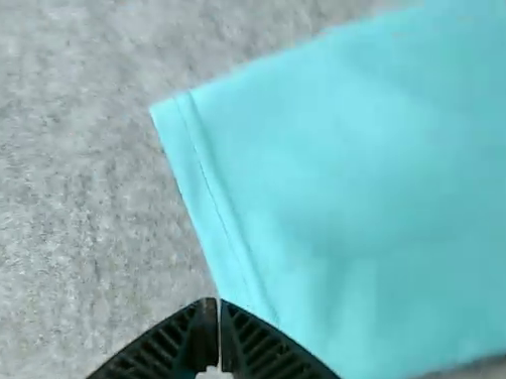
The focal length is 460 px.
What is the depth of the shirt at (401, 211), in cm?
19.6
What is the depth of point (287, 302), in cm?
19.7
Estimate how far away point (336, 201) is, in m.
0.198
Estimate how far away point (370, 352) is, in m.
0.192
